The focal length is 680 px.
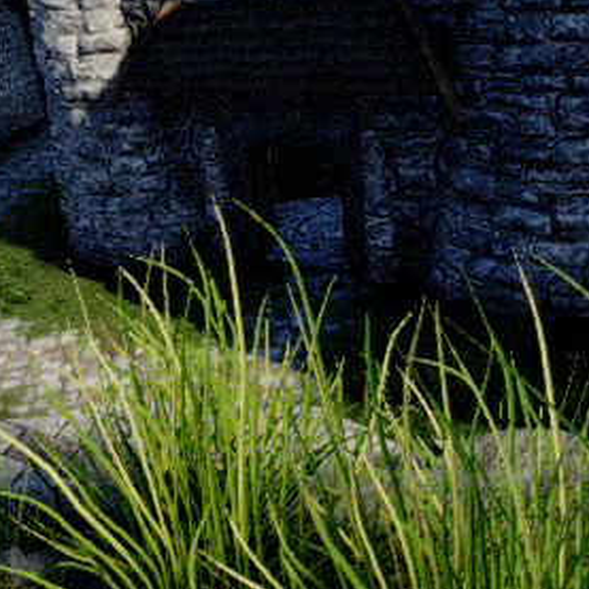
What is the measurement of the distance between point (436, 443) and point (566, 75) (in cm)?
790

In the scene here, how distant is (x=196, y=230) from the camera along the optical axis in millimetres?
14158

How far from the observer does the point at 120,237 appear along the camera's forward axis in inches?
549

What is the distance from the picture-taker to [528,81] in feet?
31.4

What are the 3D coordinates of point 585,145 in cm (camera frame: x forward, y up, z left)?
(975, 215, -400)

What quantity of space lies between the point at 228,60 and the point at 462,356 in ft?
19.3

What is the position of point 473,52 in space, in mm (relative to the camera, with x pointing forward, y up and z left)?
(9956, 3641, -2635)

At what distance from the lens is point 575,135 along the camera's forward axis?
9716mm

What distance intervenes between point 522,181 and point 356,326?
3.51 m

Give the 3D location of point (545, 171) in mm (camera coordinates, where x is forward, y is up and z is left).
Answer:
(10177, 1875, -3591)

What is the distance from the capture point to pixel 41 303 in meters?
13.5

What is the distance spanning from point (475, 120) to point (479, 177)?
0.97 m

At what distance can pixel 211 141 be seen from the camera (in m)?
12.7

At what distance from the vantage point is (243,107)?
1222 centimetres

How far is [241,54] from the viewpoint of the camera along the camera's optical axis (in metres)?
10.9

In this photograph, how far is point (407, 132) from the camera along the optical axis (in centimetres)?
1140
